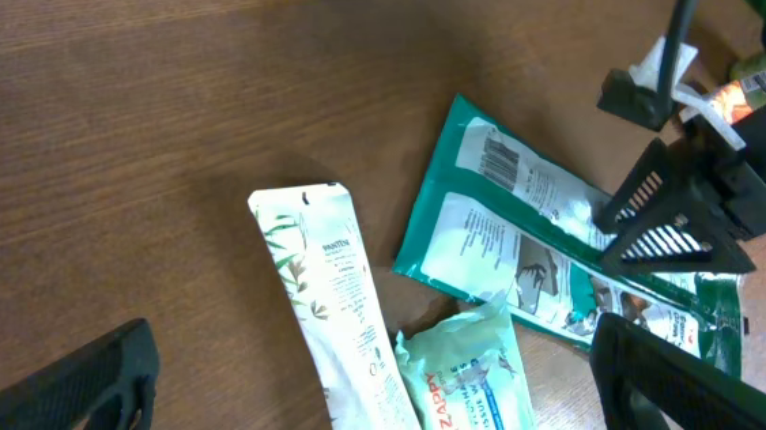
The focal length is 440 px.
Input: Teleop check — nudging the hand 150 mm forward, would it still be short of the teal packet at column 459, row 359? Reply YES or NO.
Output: NO
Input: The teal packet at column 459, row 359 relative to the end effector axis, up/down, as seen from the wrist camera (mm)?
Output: The teal packet at column 459, row 359 is 128 mm down.
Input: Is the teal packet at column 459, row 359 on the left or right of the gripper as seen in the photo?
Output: That's right.
